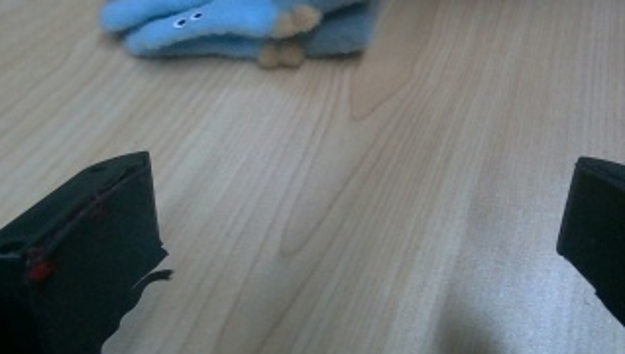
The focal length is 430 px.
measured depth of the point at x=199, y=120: 0.16m
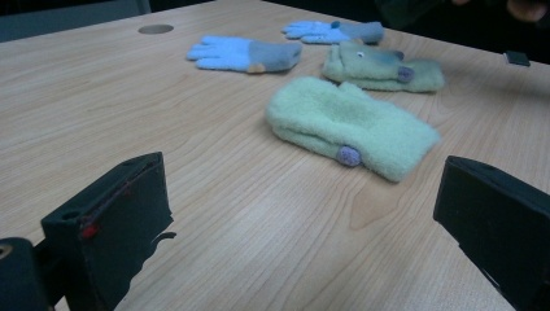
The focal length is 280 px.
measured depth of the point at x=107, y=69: 0.30m
